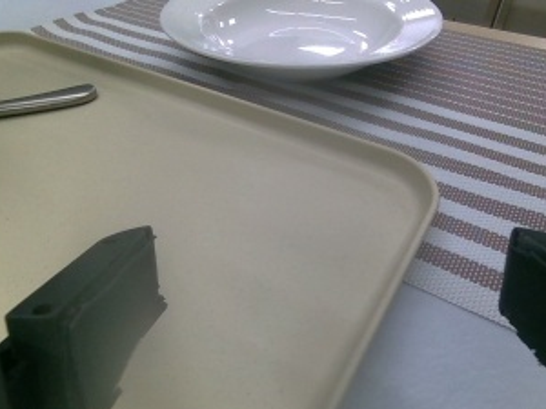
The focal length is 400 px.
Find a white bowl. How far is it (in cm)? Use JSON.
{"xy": [299, 40], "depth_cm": 32.2}
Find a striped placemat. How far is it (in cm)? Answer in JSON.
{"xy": [479, 104], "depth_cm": 26.0}
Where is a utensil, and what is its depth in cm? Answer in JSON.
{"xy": [66, 97], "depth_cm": 24.9}
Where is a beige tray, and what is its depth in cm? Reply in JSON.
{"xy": [286, 208], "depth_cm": 18.6}
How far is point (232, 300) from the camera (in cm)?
15.2
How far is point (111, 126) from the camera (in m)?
0.24
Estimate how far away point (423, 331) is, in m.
0.14
